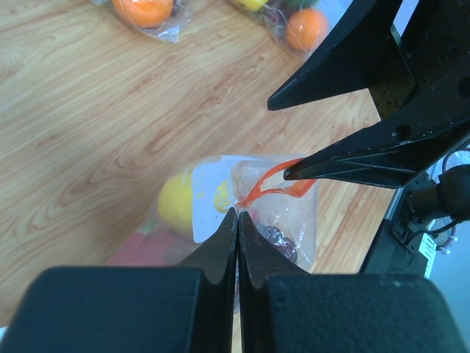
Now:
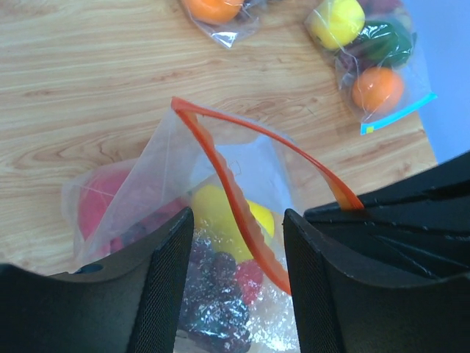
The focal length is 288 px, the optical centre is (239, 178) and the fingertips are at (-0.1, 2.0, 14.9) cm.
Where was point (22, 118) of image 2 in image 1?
[45, 165]
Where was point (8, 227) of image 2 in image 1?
[82, 252]
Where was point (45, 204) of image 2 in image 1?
[100, 224]
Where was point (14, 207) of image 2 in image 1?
[78, 236]
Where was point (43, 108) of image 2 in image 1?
[57, 151]
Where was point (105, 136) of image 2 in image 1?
[117, 153]
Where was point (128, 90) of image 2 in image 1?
[114, 110]
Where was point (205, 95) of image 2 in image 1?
[177, 89]
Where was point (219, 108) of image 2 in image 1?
[191, 95]
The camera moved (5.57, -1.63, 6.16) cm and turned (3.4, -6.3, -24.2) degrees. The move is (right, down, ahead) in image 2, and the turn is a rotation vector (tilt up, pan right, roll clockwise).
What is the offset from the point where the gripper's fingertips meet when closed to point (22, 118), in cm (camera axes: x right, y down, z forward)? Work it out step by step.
Same point in image 1: (45, 165)
Lens distortion: small
Without the rotation = (45, 165) rotated by (-3.4, 6.3, 24.2) degrees = (106, 115)
Shift in x = 106 − 22 = 84 px
Pixels from centre = 106 − 239 = -133 px
Depth = (focal length × move right − pixels from centre × move ahead) / shift = (288 × 5.57 − (-133) × 6.16) / 84 = (1604.16 − (-819.28)) / 84 = 2423.44 / 84 = 28.9 cm
Right of the camera ≈ -22.2 cm
Down from the camera ≈ -6.2 cm
Offset = (right, down, depth) − fingertips = (-22.2, -6.2, 28.9) − (-0.1, 2.0, 14.9) = (-22.1, -8.2, 14.0) cm
Would closing now pinch that exact spot? no
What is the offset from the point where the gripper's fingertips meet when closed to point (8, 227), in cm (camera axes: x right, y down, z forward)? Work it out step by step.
Same point in image 1: (82, 252)
Lens distortion: small
Without the rotation = (82, 252) rotated by (-3.4, 6.3, 24.2) degrees = (100, 204)
Shift in x = 100 − 8 = 92 px
Pixels from centre = 100 − 239 = -139 px
Depth = (focal length × move right − pixels from centre × move ahead) / shift = (288 × 5.57 − (-139) × 6.16) / 92 = (1604.16 − (-856.24)) / 92 = 2460.4 / 92 = 26.7 cm
Right of the camera ≈ -21.8 cm
Down from the camera ≈ 4.6 cm
Offset = (right, down, depth) − fingertips = (-21.8, 4.6, 26.7) − (-0.1, 2.0, 14.9) = (-21.7, 2.6, 11.8) cm
Would closing now pinch that exact spot? no
